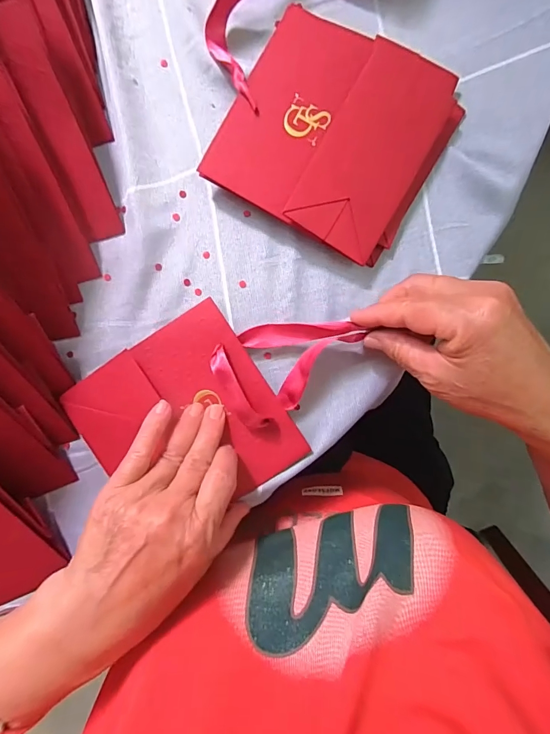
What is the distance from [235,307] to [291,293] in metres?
0.045

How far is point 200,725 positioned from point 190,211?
0.317 meters

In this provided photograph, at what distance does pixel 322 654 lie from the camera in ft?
0.669

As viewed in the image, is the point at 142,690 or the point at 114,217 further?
the point at 114,217

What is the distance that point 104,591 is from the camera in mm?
206

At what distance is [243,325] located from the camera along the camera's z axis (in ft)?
0.957

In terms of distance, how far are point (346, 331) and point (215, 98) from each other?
0.685 ft

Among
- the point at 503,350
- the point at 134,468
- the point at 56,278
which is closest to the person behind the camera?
the point at 503,350

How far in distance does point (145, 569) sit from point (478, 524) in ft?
4.181

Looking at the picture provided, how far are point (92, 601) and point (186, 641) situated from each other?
6.1 cm

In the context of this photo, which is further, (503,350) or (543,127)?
(543,127)

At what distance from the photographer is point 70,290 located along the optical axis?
284 millimetres

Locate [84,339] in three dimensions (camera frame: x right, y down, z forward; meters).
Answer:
(-0.147, -0.021, 0.294)

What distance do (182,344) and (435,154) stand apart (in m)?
0.237

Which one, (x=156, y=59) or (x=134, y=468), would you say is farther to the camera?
(x=156, y=59)

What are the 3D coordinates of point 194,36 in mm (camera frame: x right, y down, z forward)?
(-62, -252, 290)

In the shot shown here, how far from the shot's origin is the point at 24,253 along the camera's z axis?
25.4cm

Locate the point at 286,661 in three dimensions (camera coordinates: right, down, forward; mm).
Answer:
(6, 159, 206)

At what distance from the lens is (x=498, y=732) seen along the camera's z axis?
0.170 meters

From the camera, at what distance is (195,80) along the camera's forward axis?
0.294 m

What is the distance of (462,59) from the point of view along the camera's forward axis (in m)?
0.294

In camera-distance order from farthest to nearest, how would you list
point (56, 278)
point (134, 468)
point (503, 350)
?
1. point (56, 278)
2. point (134, 468)
3. point (503, 350)

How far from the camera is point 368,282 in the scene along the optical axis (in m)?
0.290
